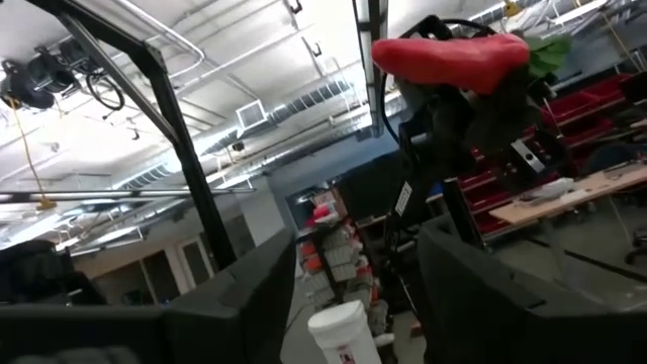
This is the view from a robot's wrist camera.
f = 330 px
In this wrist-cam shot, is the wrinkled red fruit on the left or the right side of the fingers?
Right.
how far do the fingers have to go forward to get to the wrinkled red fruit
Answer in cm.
14.6 cm.
